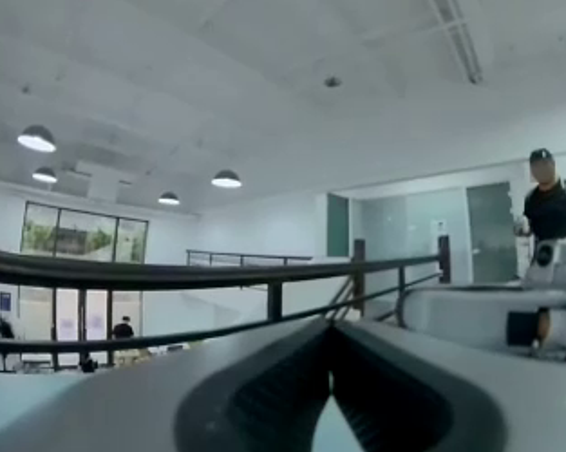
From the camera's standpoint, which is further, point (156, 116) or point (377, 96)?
point (156, 116)

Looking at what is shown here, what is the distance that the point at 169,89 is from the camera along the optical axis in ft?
14.664

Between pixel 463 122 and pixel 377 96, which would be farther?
pixel 377 96

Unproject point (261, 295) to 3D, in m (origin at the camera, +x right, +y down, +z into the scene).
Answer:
(-0.523, 1.640, 6.434)

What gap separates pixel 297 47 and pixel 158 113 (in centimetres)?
325.8

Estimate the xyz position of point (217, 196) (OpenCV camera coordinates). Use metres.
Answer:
(-1.869, -0.827, 7.747)

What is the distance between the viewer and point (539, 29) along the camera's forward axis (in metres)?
1.954

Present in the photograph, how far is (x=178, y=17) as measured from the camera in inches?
113.86

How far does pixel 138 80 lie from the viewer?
4.123 meters

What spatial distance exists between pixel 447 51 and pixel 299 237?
180.65 inches

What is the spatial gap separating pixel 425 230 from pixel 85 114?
790.6cm

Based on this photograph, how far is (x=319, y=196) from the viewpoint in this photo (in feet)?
19.128

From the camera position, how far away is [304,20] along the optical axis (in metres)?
2.843

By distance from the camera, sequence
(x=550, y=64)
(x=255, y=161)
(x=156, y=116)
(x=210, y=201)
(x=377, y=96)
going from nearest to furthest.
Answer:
(x=550, y=64) → (x=377, y=96) → (x=156, y=116) → (x=255, y=161) → (x=210, y=201)

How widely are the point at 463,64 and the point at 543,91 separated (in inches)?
51.24

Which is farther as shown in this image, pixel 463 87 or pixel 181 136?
pixel 181 136

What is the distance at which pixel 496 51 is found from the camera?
8.447 ft

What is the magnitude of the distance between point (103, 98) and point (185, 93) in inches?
64.50

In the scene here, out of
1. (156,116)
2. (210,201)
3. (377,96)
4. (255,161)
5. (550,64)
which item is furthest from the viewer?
(210,201)

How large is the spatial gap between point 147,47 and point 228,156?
3841 millimetres

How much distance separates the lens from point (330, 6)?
8.330 ft

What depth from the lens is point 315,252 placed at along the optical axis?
5795mm

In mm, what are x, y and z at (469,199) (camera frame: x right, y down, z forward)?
(4064, -486, 5104)
